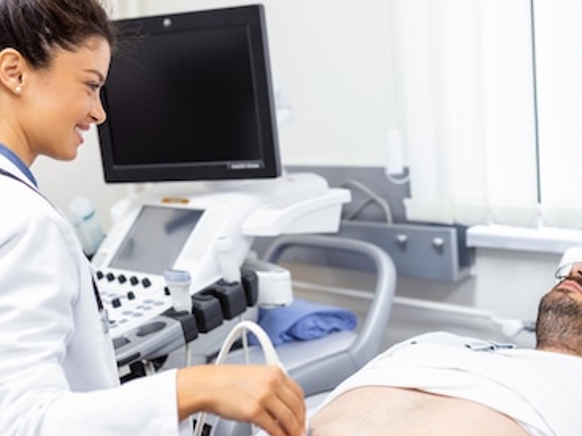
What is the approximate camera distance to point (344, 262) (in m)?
2.29

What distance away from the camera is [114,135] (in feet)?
6.95

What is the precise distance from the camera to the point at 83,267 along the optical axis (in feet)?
3.37

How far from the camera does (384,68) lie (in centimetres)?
213

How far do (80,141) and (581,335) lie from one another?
1.01m

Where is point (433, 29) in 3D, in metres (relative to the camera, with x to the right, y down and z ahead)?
(0.35, -0.46, 1.98)

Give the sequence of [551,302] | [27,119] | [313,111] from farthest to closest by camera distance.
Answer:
1. [313,111]
2. [551,302]
3. [27,119]

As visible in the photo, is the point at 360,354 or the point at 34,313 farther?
the point at 360,354

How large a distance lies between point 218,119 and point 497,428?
1052 millimetres

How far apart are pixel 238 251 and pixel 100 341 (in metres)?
0.84

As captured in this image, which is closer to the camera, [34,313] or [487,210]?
[34,313]

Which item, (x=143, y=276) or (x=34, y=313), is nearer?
(x=34, y=313)

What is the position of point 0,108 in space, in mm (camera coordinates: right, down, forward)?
(-375, -141, 1056)

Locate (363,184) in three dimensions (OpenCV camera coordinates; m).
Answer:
(0.20, -0.09, 2.23)

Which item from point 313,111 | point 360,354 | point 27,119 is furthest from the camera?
point 313,111

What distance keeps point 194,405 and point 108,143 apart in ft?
4.37

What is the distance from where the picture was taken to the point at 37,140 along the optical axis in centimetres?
107

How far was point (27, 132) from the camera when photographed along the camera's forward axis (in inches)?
41.9

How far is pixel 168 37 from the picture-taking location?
1.97 meters

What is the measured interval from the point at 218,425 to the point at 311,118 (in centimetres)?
105

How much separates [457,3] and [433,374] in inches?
38.9

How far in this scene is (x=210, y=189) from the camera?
83.2 inches

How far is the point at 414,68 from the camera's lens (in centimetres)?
204
